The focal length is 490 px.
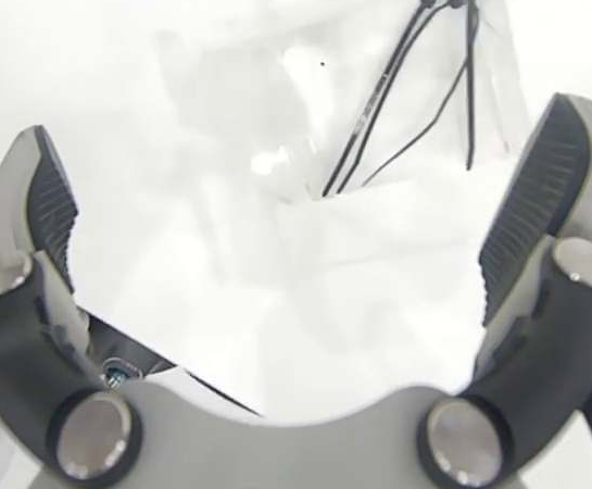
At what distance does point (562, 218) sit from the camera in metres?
0.085

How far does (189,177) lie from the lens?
22.1cm

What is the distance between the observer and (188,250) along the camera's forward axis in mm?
250

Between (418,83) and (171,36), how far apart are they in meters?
0.100

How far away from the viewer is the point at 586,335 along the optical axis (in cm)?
7.6

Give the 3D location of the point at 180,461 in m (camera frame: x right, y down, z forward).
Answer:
(-0.014, 0.023, 0.066)

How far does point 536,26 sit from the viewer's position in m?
0.159

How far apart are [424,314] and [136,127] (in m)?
0.161

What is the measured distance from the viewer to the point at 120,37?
7.14 inches

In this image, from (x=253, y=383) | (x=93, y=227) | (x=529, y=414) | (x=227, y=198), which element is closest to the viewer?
(x=529, y=414)

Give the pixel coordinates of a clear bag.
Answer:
(242,70)

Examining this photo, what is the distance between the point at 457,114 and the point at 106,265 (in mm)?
191

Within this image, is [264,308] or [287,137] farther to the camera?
[264,308]

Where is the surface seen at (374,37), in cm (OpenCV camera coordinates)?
(2.9, -7.7, 16.8)

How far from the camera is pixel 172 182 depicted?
224mm

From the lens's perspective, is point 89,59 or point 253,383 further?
point 253,383

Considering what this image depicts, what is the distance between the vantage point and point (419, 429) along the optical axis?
6.8 centimetres

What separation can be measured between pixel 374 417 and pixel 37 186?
0.250 feet
